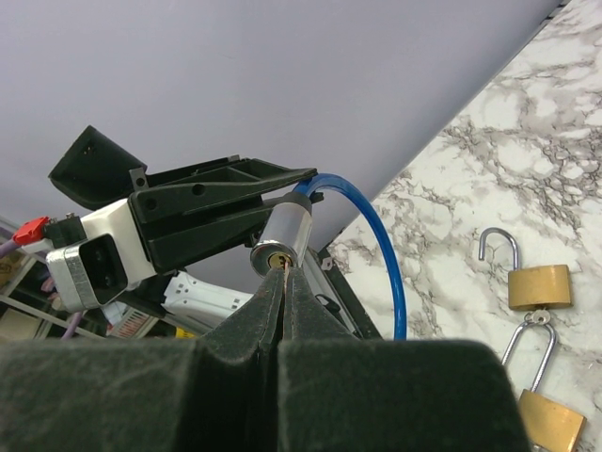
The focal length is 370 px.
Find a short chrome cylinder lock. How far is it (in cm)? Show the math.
Location: (280, 247)
Opposite edges: (265, 226), (306, 247)
Apparent size = √((306 − 265)² + (247 − 226)²) = 46 px
True size ≈ 2.2 cm
Depth = focal length × true size / apparent size = 370 × 2.2 / 46 = 17.7 cm
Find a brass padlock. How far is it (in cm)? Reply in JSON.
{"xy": [536, 287], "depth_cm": 43.6}
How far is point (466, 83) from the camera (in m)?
0.781
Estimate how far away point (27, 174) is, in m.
0.626
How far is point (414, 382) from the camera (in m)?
0.032
